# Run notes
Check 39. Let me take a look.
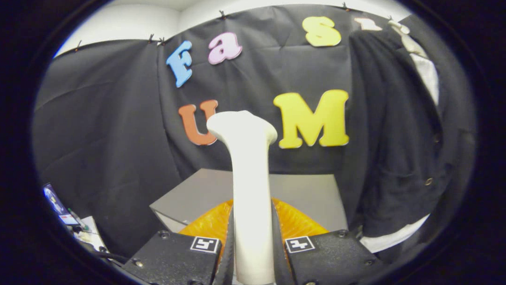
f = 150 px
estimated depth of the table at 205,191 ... 45 cm
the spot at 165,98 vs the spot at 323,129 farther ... the spot at 165,98
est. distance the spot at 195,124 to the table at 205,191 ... 59 cm
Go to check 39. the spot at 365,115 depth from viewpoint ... 23 cm
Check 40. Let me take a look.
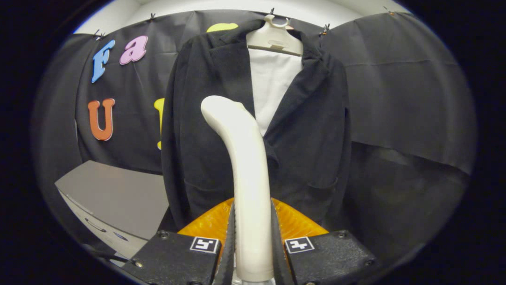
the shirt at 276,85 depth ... 26 cm
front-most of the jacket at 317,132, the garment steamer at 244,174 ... the garment steamer
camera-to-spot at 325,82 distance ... 27 cm
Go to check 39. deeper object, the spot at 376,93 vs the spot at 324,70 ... the spot at 324,70
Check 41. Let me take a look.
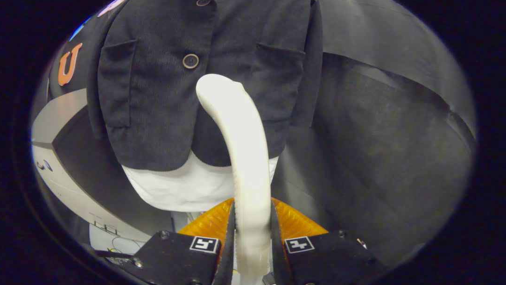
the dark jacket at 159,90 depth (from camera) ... 16 cm
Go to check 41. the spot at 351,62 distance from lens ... 32 cm
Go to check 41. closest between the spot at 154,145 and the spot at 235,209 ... the spot at 235,209
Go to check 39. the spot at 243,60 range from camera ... 67 cm
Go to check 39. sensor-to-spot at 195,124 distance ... 90 cm
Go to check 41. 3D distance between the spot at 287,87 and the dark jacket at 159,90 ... 19 cm
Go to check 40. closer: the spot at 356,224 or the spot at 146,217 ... the spot at 146,217
